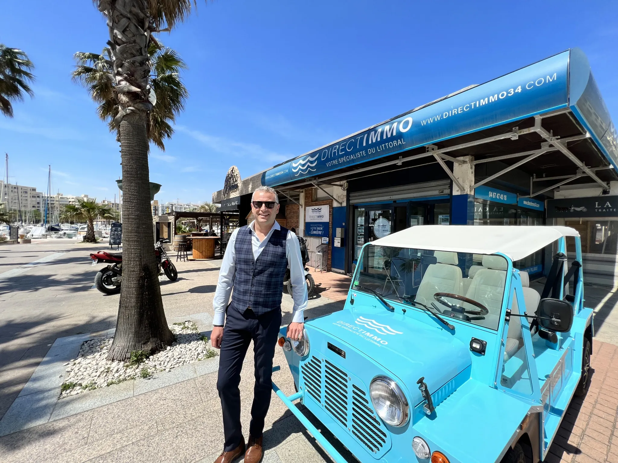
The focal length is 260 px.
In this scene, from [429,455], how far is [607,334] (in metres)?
5.95

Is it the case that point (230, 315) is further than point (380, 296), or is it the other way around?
point (380, 296)

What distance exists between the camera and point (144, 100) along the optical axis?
363 cm

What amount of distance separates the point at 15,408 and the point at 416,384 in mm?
3752

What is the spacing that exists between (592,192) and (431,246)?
35.8ft

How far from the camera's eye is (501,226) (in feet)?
8.24

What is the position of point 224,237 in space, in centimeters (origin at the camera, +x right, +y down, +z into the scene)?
(-503, 35, 1552)

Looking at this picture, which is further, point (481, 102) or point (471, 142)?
point (471, 142)

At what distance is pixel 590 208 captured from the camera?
872 cm

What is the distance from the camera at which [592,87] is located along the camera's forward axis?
3291 mm

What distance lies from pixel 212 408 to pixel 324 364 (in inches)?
59.6

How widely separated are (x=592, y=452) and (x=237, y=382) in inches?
119

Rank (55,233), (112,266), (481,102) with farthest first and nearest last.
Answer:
(55,233) → (112,266) → (481,102)

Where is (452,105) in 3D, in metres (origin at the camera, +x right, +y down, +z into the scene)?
(2.05, -1.80, 3.74)

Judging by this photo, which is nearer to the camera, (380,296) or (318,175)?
(380,296)

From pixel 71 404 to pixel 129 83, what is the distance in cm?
387

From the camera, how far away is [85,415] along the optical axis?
2.48 meters

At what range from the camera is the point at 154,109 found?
32.0 feet

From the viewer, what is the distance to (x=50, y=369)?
3238 millimetres

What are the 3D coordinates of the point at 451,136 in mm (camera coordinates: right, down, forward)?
(2044, -1372, 3764)

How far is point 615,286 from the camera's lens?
8.50 metres

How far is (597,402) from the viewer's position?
2871 mm

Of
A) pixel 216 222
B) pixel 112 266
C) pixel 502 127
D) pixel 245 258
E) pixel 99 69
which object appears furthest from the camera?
pixel 216 222
